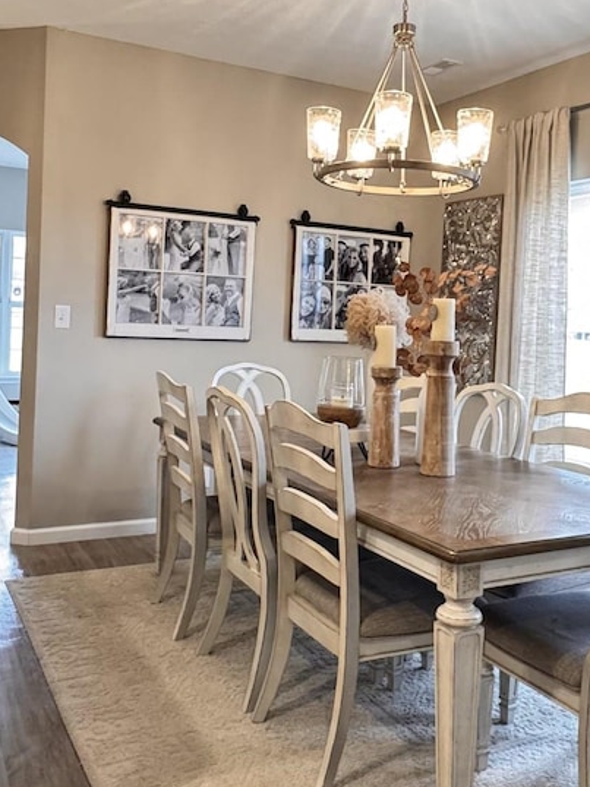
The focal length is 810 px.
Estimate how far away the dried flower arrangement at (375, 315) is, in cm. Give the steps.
Edges: (372, 289), (372, 350)
Physical size ≈ 22.0 cm
Size in pixels = 350 - 289 = 61 px
Distance from the camera = focal length * physical size / size in pixels = 810 * 22.0 / 61 = 292.1 cm
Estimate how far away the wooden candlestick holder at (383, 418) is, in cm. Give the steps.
Edges: (384, 367), (383, 469)
Physical size ≈ 35.6 cm
Size in pixels = sqrt((384 - 383)^2 + (469 - 367)^2) = 102 px
Distance from the camera = focal length * physical size / size in pixels = 810 * 35.6 / 102 = 282.7 cm
